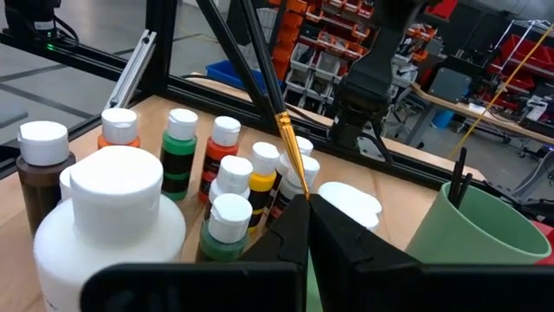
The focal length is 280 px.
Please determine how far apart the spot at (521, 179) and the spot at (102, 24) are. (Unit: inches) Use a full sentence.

distance from the spot at (521, 179) to the spot at (102, 24) is roughly 205.6 in

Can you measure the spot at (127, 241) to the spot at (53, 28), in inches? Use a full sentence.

A straight line from the spot at (127, 241) to the spot at (53, 28) would be 24.1 in long.

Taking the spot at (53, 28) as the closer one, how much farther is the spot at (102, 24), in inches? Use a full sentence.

The extra depth of the spot at (102, 24) over the spot at (53, 28) is 111.7 in.

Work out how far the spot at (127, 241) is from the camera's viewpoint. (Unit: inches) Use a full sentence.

The distance between the camera and the spot at (127, 241) comes out to 3.7 in.

